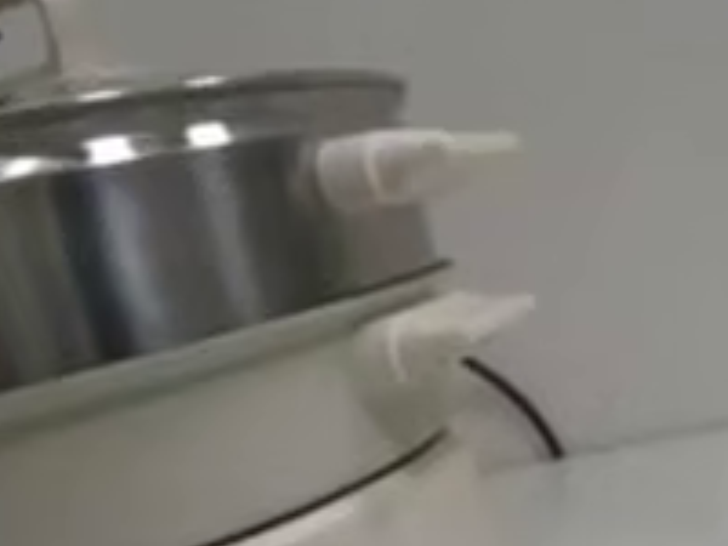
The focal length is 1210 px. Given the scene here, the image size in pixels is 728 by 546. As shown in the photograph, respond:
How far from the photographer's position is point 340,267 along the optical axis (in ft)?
1.322

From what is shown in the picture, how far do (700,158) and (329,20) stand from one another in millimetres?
239

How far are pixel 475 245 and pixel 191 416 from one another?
0.410 m

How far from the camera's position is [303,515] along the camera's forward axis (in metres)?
0.391

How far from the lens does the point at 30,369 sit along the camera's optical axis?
358 millimetres

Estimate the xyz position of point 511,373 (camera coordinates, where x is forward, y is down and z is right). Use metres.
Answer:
(0.767, 0.063, 0.094)

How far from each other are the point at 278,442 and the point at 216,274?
55 millimetres

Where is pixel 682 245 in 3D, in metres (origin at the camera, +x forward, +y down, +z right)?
(0.718, -0.018, 0.192)

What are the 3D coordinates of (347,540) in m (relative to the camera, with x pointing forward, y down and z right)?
(0.390, 0.085, -0.004)

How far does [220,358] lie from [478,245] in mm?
406

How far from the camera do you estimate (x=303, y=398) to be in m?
0.391

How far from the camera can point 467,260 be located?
76.4 centimetres

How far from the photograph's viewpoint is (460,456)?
0.456m

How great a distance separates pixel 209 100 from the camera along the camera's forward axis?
0.388m

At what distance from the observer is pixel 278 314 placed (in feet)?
1.262

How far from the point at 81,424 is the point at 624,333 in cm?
44.3

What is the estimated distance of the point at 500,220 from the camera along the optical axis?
2.472 ft
